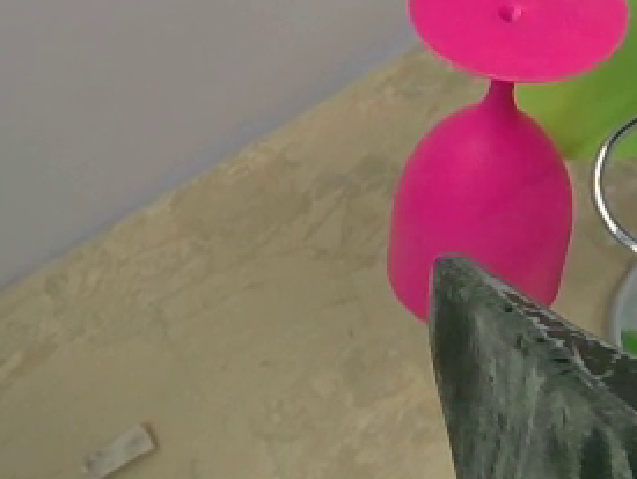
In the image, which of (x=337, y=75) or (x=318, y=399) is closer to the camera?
(x=318, y=399)

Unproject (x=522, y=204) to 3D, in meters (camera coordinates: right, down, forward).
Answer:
(0.084, -0.015, 0.385)

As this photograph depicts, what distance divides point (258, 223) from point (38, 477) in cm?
25.2

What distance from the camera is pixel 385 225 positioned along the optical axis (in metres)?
0.696

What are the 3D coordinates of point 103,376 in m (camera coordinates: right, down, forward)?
(-0.166, 0.104, 0.696)

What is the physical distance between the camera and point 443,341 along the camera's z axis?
145 millimetres

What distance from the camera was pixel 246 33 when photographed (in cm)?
69.9

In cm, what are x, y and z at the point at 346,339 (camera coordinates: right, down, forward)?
(1.8, 6.9, 65.8)

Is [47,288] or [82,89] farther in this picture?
[47,288]

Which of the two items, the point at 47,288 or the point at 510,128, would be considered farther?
the point at 47,288

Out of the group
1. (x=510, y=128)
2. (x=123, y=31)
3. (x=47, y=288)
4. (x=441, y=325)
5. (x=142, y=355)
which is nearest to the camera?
(x=441, y=325)

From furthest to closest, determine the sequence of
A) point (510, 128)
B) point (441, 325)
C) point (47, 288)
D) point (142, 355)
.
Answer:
point (47, 288) > point (142, 355) > point (510, 128) > point (441, 325)

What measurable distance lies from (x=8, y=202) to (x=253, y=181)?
20.0 cm

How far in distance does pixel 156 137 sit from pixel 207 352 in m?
0.181

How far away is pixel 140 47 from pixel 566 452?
0.607 metres

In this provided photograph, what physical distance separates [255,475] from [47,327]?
0.731ft

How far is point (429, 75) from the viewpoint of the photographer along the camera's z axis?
2.474 ft

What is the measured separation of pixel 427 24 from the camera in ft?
1.088

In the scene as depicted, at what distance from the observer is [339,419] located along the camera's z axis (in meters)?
0.632

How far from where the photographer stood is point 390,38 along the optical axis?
773mm

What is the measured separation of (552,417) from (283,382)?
56.2 centimetres

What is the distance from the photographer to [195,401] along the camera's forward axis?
66.6cm

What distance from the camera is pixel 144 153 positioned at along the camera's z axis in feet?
2.421
